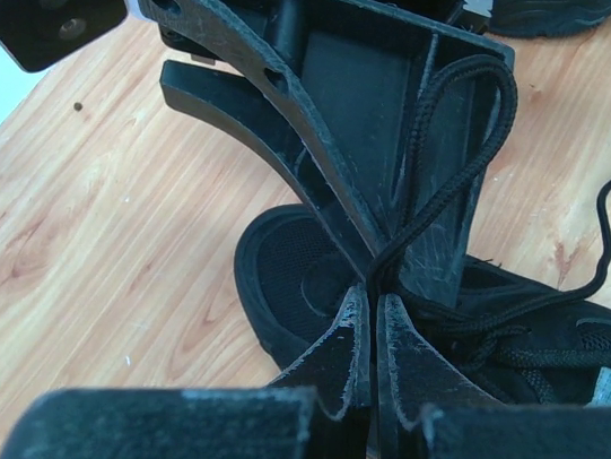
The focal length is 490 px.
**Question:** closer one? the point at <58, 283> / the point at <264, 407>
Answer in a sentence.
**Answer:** The point at <264, 407> is closer.

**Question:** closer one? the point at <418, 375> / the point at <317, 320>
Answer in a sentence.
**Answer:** The point at <418, 375> is closer.

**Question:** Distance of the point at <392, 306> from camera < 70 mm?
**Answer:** No

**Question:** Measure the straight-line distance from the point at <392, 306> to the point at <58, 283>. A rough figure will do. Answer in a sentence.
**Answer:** That's roughly 325 mm.

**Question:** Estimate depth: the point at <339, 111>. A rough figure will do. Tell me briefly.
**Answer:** About 138 mm from the camera.

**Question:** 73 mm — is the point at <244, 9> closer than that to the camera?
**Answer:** No

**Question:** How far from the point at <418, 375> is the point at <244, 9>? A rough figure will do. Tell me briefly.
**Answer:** roughly 105 mm

